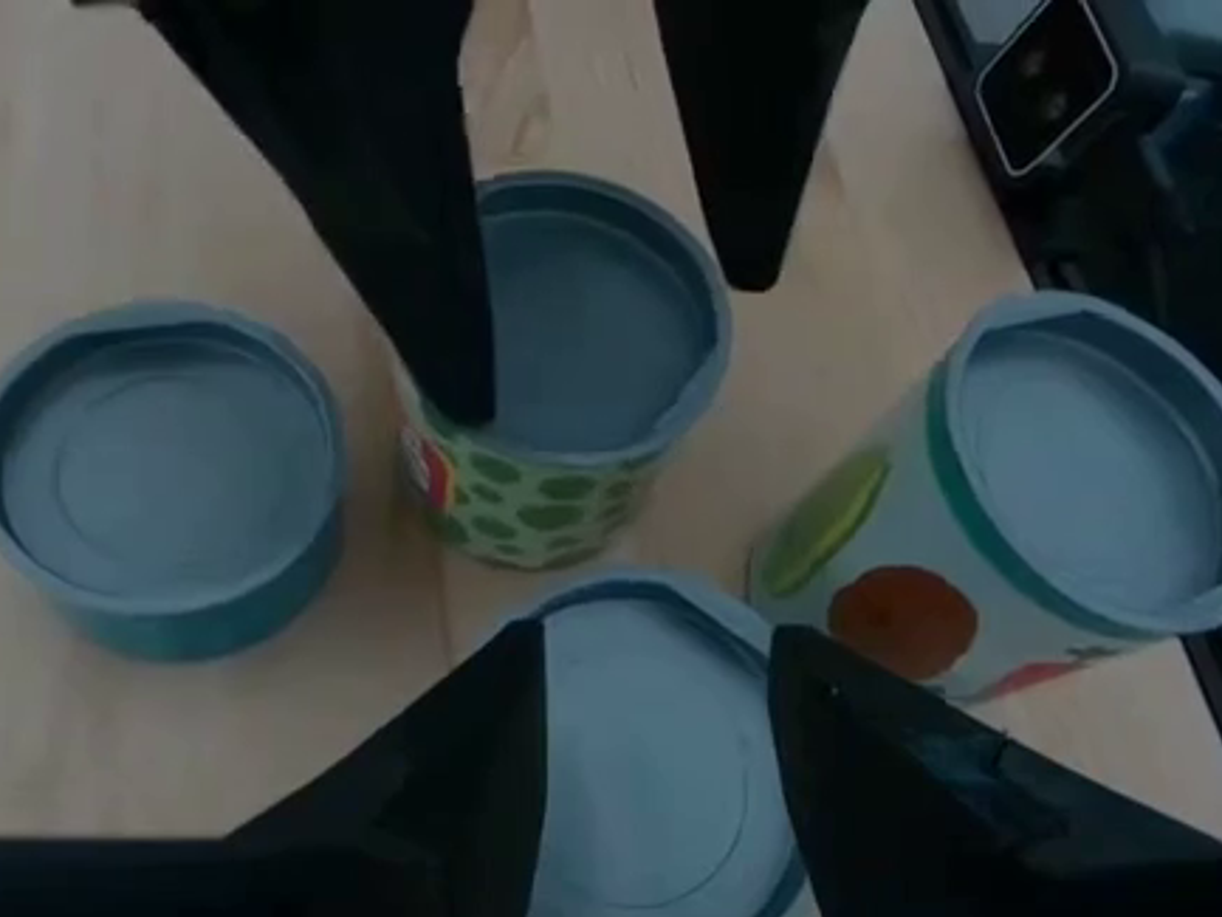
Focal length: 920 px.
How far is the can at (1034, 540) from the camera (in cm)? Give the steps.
True span ~ 5.6 cm
Edge pixels: (897, 408), (1144, 645)
Apparent span = sqrt((1144 - 897)**2 + (645 - 408)**2) = 342 px
Distance = focal length * true span / apparent span = 920 * 5.6 / 342 = 15.1 cm
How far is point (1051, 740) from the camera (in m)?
0.23
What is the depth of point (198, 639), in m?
0.17
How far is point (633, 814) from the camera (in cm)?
14.3
